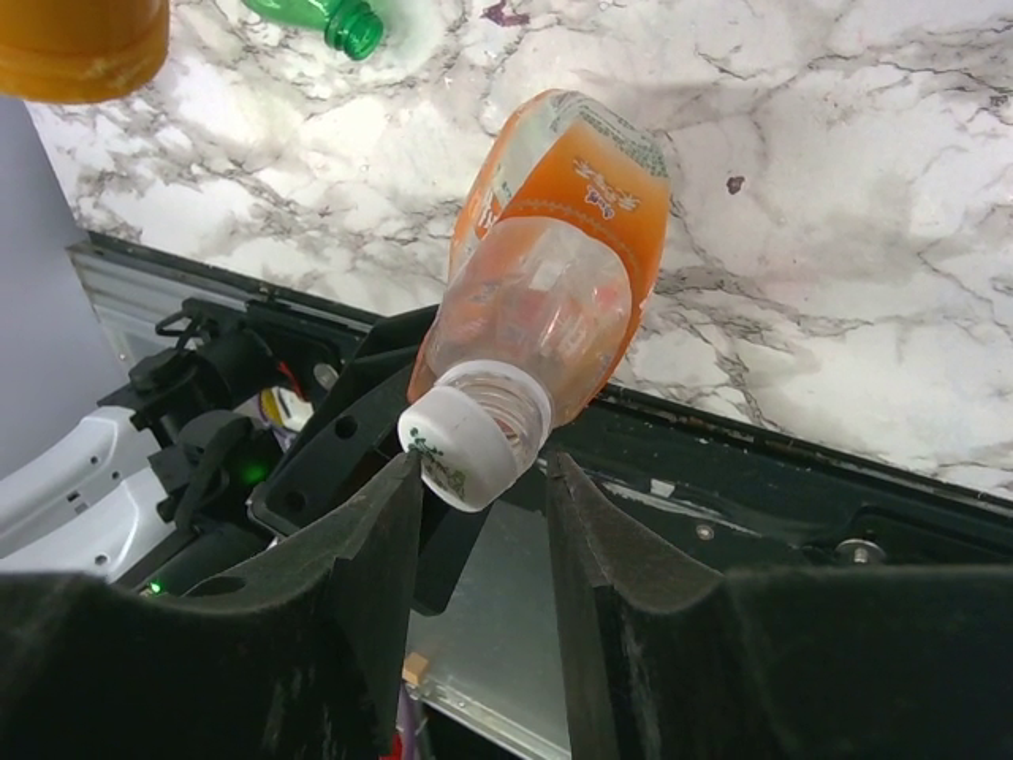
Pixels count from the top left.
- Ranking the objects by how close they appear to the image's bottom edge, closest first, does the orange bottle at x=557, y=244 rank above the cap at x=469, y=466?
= no
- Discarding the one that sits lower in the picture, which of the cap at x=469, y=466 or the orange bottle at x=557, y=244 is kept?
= the orange bottle
